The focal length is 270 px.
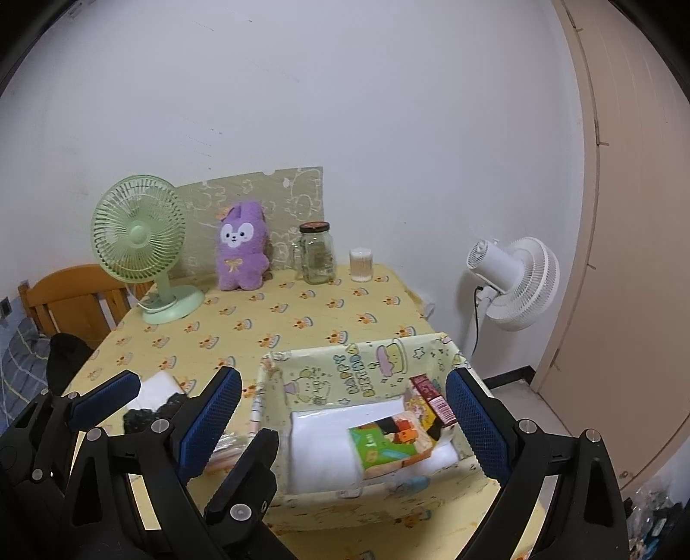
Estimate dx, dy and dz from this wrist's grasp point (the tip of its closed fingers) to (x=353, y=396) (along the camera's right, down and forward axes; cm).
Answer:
(1.1, 7.3, 14.9)

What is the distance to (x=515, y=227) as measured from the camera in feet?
2.504

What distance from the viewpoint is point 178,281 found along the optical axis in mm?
672

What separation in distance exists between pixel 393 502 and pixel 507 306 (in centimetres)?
65.1

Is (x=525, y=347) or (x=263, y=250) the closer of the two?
(x=263, y=250)

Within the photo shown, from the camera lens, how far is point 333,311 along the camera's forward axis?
514 mm

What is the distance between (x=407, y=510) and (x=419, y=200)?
0.717 metres

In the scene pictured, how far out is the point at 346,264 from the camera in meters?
0.750

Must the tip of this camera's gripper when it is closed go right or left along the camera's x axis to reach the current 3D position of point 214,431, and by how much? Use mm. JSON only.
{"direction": "left", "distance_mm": 47}

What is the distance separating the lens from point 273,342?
1.420ft

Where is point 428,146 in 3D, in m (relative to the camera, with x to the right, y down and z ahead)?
(0.238, -0.418, 0.626)

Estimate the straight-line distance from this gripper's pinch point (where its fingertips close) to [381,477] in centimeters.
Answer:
15.3

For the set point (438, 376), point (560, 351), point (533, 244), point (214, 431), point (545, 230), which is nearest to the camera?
point (214, 431)

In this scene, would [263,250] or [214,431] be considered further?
[263,250]

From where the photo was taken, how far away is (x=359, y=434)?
0.768ft

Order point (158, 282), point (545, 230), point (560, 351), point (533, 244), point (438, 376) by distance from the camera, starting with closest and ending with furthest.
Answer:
point (438, 376) → point (158, 282) → point (533, 244) → point (545, 230) → point (560, 351)

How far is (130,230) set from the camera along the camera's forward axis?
0.359m

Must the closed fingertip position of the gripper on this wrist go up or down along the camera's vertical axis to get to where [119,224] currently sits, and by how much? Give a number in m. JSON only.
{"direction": "up", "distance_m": 0.170}

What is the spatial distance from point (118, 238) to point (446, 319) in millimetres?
970

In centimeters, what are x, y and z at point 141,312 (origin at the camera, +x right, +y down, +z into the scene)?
(-50.9, 3.9, 53.0)

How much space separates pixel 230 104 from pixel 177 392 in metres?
0.667

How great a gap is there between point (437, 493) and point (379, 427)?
0.334ft

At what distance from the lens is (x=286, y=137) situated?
0.578 metres

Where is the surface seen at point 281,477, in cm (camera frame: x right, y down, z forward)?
(-5.8, 16.8, 20.2)

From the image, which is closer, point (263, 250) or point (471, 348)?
point (263, 250)

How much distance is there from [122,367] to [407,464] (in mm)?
489

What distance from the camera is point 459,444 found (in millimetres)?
214
